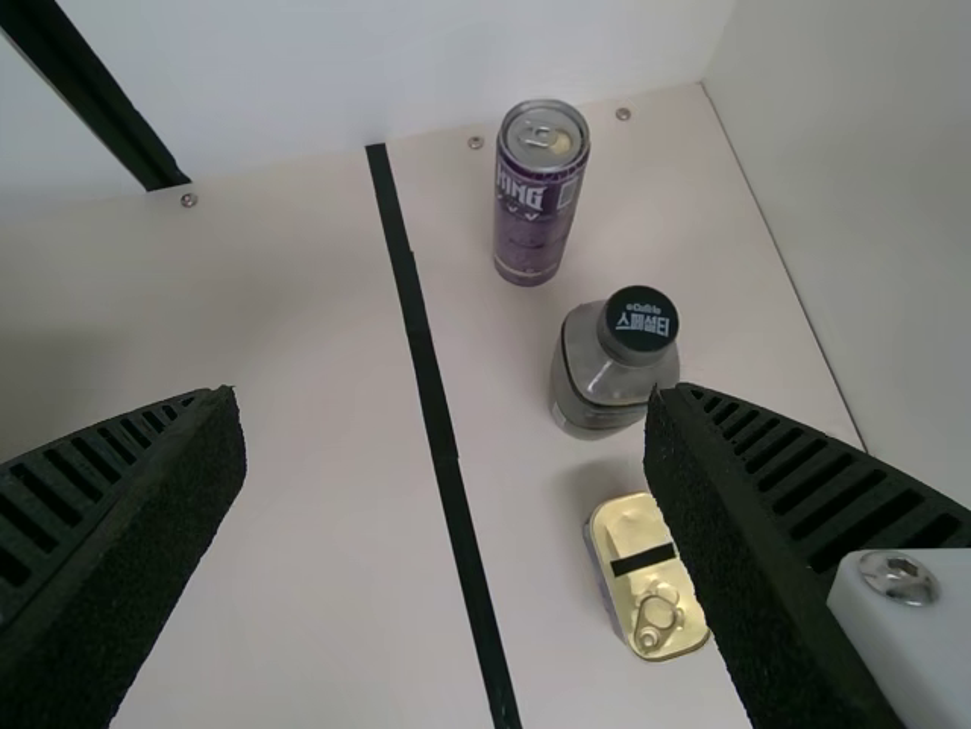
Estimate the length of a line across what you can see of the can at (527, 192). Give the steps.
True size: about 5.3 cm
Opposite edges: (497, 191), (578, 194)
Size in pixels = sqrt((578 - 497)^2 + (194 - 191)^2) = 81 px
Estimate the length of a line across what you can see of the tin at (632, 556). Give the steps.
True size: about 9.9 cm
Opposite edges: (610, 502), (673, 656)
Size in pixels = sqrt((673 - 610)^2 + (656 - 502)^2) = 166 px
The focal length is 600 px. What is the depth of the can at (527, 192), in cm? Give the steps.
Distance = focal length * true size / size in pixels = 600 * 5.3 / 81 = 39.3 cm
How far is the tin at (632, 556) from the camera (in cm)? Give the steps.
Distance = focal length * true size / size in pixels = 600 * 9.9 / 166 = 35.8 cm
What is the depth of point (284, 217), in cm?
51.2
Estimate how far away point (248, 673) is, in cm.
39.8
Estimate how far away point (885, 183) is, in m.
0.380
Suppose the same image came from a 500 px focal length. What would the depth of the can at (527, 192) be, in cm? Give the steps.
Distance = focal length * true size / size in pixels = 500 * 5.3 / 81 = 32.7 cm
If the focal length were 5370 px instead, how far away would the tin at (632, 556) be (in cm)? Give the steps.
Distance = focal length * true size / size in pixels = 5370 * 9.9 / 166 = 320.3 cm
